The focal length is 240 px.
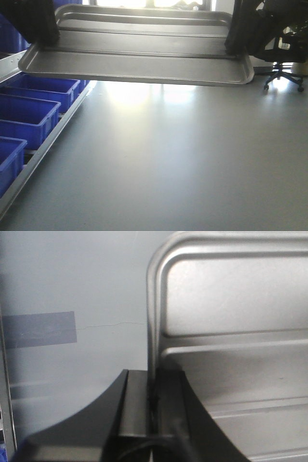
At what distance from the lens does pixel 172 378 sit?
0.329ft

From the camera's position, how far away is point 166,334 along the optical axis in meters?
0.111

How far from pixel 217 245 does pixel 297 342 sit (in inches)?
2.56

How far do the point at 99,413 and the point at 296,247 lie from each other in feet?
0.351

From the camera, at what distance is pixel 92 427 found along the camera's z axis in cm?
6.4

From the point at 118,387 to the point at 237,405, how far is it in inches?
2.79

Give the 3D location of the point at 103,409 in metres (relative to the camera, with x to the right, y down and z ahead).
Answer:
(-0.014, 0.024, 0.076)

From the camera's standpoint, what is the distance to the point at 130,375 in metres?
0.110

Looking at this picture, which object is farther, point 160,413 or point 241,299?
point 241,299

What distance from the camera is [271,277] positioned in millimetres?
112

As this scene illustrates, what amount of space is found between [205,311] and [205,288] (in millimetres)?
10

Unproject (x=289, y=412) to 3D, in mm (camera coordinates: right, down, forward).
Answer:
(81, 45, 139)

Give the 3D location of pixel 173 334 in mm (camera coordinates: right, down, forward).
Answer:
(12, 0, 112)

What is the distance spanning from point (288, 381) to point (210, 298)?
0.213 ft

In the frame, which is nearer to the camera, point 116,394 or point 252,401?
point 116,394

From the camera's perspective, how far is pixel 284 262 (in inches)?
4.34

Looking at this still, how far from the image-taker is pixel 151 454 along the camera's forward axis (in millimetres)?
81

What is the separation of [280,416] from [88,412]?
0.377 ft

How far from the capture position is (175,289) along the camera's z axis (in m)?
0.106

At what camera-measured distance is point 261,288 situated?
0.113 meters
